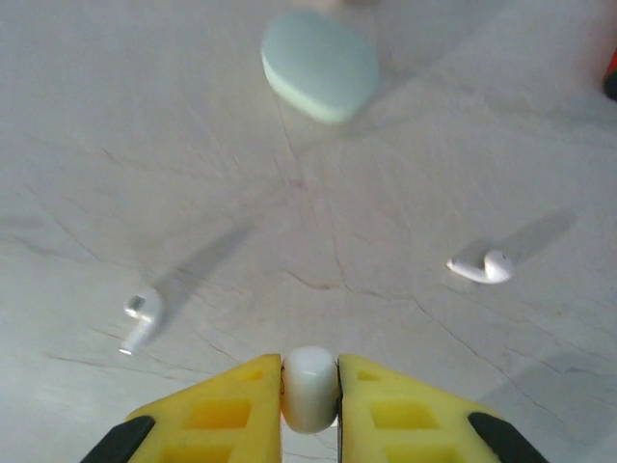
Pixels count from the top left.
pixel of the white earbud	(145, 307)
pale green case in frame	YES
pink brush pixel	not in the image
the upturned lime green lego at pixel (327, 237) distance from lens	not in view
